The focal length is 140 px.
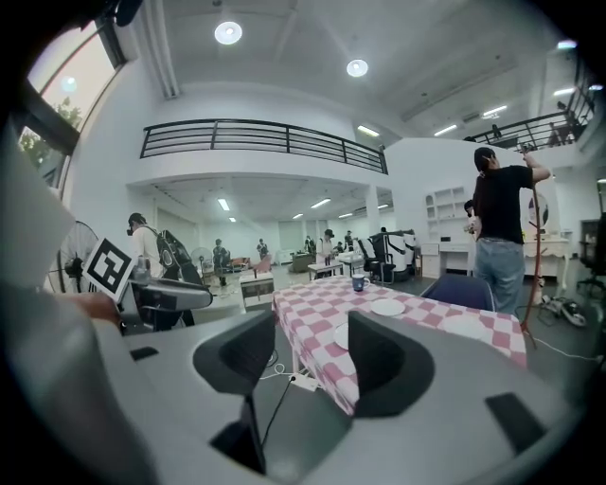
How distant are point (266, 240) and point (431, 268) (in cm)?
596.0

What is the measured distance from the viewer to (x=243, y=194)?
151.66 inches

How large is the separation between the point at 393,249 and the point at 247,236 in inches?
216.17

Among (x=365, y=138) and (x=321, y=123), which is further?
(x=365, y=138)

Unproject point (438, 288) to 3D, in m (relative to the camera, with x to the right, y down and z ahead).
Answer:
(0.729, 0.264, 0.618)

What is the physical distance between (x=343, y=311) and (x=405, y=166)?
4309mm

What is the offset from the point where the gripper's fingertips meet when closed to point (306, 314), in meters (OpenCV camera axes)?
(-0.006, 0.284, 0.506)

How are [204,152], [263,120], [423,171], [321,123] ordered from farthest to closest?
[321,123]
[423,171]
[263,120]
[204,152]

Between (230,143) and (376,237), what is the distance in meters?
3.550

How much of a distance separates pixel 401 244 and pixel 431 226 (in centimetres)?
103.8

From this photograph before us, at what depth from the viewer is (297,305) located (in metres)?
0.721

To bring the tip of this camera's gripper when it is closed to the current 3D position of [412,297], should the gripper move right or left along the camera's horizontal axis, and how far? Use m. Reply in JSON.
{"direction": "right", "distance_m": 0.534}

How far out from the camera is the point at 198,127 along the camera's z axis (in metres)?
1.914

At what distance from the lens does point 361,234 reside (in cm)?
621.9

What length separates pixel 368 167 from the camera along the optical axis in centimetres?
383.6

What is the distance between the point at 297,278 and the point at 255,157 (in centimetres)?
386.1

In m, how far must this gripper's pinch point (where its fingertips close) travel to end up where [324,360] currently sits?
0.372

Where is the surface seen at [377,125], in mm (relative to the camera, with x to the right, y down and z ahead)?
(2389, -4070, 3911)

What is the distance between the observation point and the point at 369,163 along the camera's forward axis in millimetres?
3875

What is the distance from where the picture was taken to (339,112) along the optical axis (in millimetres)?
3426

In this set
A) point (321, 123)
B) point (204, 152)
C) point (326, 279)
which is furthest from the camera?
point (321, 123)

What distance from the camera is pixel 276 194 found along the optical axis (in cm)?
419.9

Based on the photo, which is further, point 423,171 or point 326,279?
point 423,171

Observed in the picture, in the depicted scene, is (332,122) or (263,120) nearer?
(263,120)

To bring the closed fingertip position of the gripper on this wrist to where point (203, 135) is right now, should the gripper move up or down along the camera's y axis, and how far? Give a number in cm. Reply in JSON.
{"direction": "up", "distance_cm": 204.7}

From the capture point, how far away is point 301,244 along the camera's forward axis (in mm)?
6830

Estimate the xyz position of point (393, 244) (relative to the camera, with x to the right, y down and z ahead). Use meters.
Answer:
(1.747, 0.069, 2.716)
